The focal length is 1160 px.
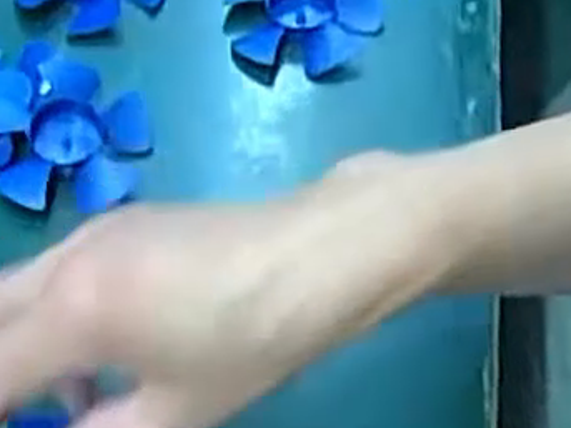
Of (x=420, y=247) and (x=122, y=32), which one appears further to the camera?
(x=122, y=32)

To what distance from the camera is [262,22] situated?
54.2 centimetres

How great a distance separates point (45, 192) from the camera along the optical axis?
0.476 meters

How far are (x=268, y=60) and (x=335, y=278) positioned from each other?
0.719 feet

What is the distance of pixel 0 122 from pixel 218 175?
0.097 meters

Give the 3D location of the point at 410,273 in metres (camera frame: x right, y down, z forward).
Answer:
(0.036, 0.018, 0.342)

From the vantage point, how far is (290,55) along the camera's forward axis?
21.05 inches

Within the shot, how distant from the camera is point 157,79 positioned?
0.526m

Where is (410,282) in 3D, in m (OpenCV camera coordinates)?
(0.036, 0.020, 0.342)

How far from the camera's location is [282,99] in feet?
1.738

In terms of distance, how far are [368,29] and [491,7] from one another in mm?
60

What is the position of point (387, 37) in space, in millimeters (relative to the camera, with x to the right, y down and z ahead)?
(46, -81, 547)

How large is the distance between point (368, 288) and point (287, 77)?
0.705ft

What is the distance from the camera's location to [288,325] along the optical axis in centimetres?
33.0

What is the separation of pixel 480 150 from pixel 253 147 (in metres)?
0.151

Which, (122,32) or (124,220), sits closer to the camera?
(124,220)

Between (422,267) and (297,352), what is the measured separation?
0.045m

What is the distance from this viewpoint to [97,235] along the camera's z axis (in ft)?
1.172

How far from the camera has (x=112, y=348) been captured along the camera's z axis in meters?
0.334

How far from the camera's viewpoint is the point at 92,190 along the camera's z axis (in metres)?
0.491

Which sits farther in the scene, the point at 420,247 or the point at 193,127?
the point at 193,127
